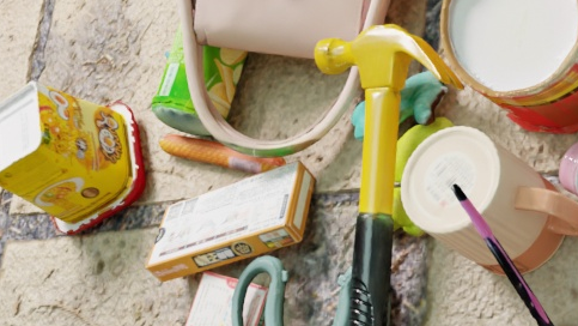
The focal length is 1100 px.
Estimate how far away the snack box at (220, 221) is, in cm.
94.9
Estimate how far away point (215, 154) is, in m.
0.990
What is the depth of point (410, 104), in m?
0.873
